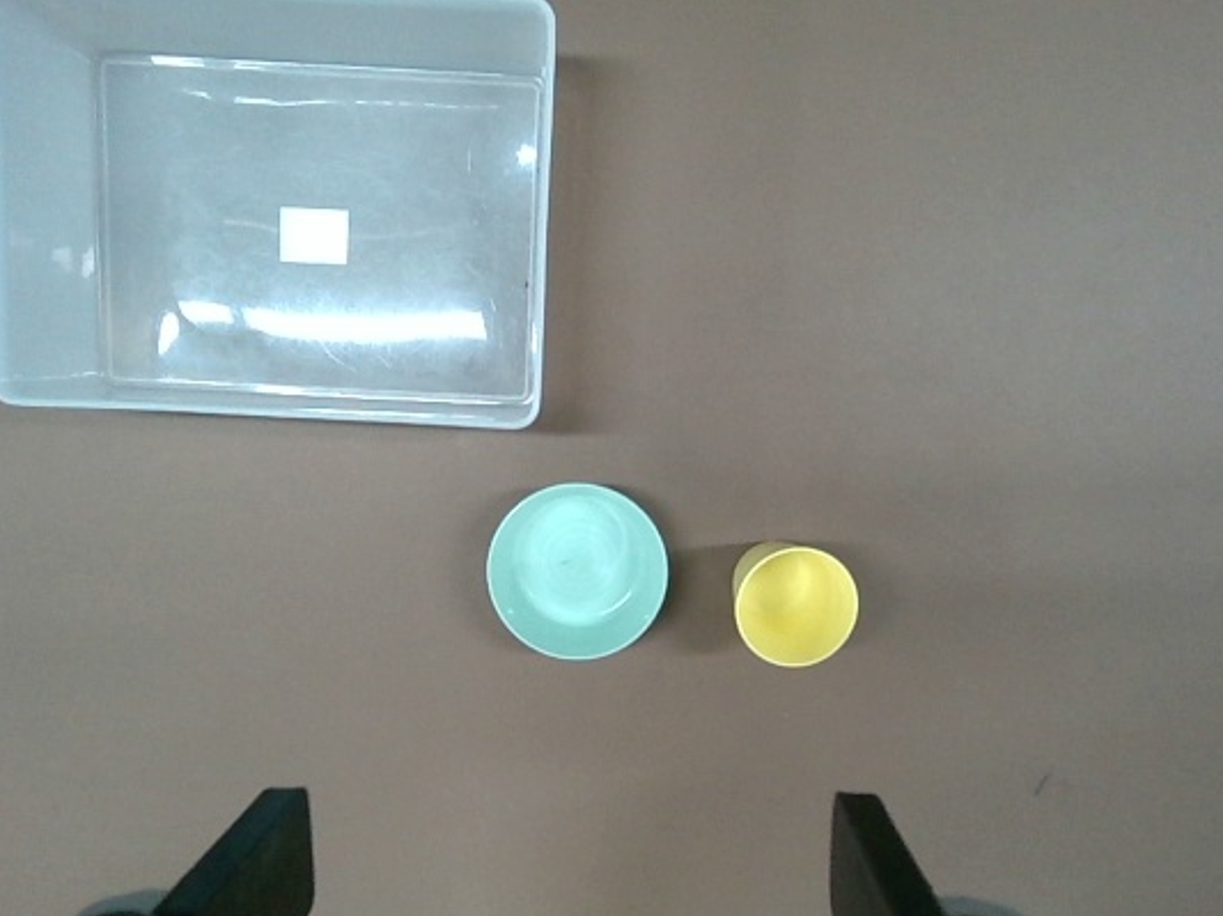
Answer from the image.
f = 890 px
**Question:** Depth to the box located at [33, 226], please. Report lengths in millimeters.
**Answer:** That's 540 millimeters.

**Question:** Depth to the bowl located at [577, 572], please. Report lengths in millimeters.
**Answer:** That's 635 millimeters.

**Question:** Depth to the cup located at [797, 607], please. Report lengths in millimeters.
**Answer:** That's 602 millimeters.

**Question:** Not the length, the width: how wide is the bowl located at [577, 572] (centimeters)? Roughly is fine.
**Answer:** Approximately 13 centimeters.

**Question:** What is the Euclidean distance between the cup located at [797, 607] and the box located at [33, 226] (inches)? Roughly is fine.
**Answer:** approx 21 inches

